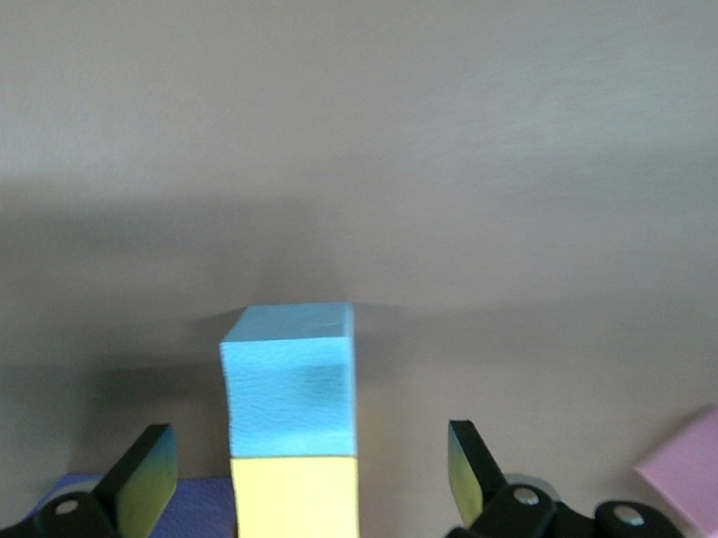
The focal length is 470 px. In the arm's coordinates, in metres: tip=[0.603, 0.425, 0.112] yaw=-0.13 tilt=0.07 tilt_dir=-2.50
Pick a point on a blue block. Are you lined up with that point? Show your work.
Blue block: pixel (287, 354)
Spot straight below the gripper: (323, 373)
Gap right in the picture ~ -0.015 m
Gap up in the picture ~ 0.009 m
Picture right, in the arm's axes = (cos(yaw), sin(yaw)) = (cos(-0.13), sin(-0.13)) = (0.992, -0.130)
Picture up, in the arm's axes = (-sin(yaw), cos(yaw)) = (0.130, 0.992)
Move = gap right * picture right + gap up * picture up = -0.015 * (0.992, -0.130) + 0.009 * (0.130, 0.992) = (-0.014, 0.011) m
Target = tip + move = (0.603, 0.425) + (-0.014, 0.011) = (0.589, 0.436) m
Length of the move = sqrt((-0.014)**2 + 0.011**2) = 0.018 m
Lined up (within 0.02 m)? 0.018 < 0.02, so yes
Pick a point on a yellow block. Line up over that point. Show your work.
Yellow block: pixel (295, 502)
Spot straight below the gripper: (323, 373)
Gap right in the picture ~ -0.014 m
Gap up in the picture ~ -0.067 m
Picture right, in the arm's axes = (cos(yaw), sin(yaw)) = (cos(-0.13), sin(-0.13)) = (0.992, -0.130)
Picture up, in the arm's axes = (-sin(yaw), cos(yaw)) = (0.130, 0.992)
Move = gap right * picture right + gap up * picture up = -0.014 * (0.992, -0.130) + (-0.067) * (0.130, 0.992) = (-0.023, -0.065) m
Target = tip + move = (0.603, 0.425) + (-0.023, -0.065) = (0.580, 0.360) m
Length of the move = sqrt((-0.023)**2 + (-0.065)**2) = 0.069 m
Lined up already (within 0.02 m)? 0.069 >= 0.02, so no
